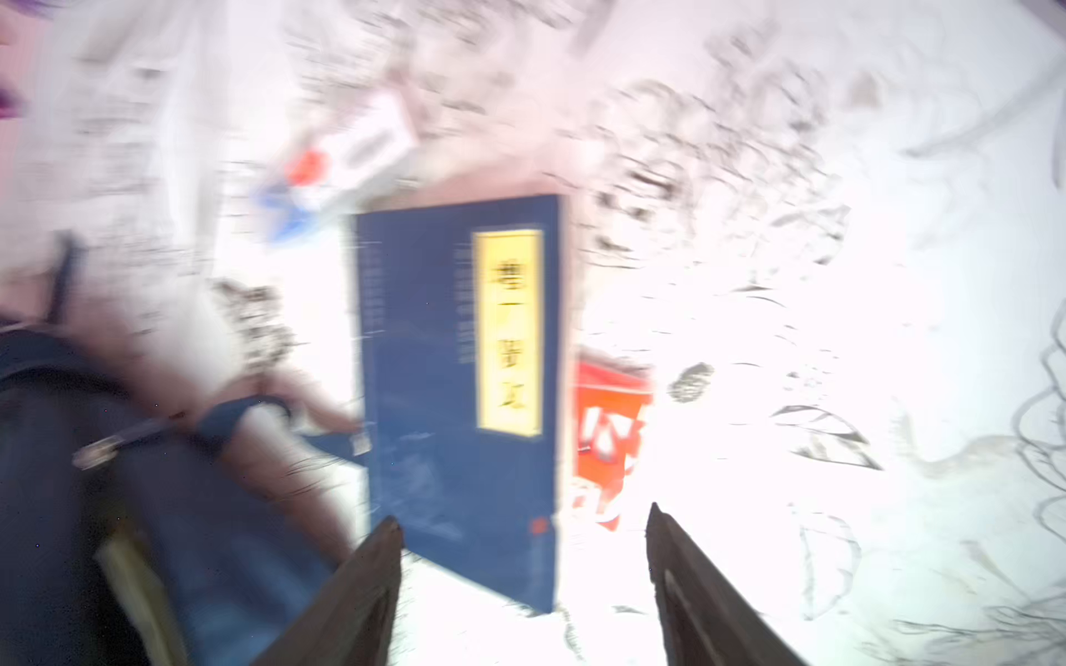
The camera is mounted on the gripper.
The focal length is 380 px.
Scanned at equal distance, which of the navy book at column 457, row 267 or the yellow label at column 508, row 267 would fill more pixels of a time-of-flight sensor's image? the navy book
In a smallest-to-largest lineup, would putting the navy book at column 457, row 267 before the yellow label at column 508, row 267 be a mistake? yes
